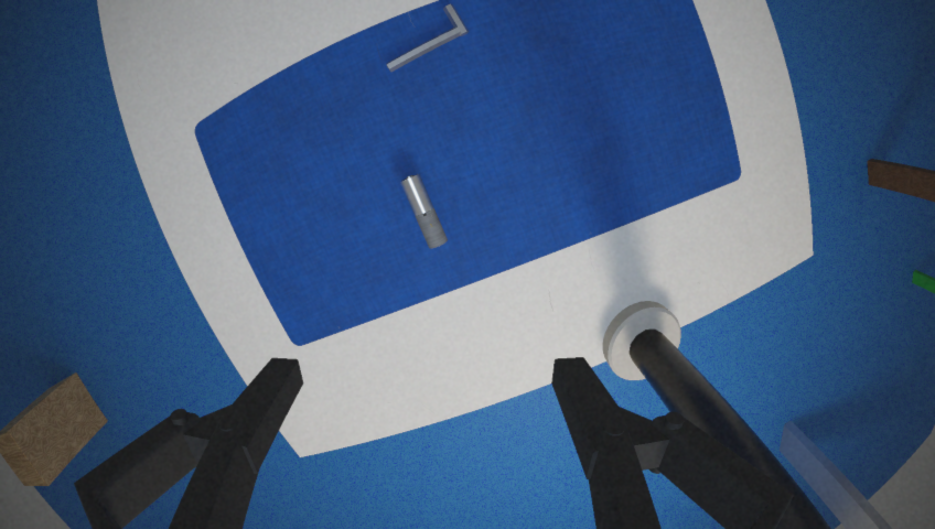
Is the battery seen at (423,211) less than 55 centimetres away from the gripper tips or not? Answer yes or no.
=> yes
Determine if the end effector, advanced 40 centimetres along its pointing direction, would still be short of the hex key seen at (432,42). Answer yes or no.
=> no
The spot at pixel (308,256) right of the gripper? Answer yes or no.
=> no
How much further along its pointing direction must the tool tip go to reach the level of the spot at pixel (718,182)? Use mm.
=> 262 millimetres
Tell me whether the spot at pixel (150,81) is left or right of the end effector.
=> left
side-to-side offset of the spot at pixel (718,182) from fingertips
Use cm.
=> 28.8 centimetres right
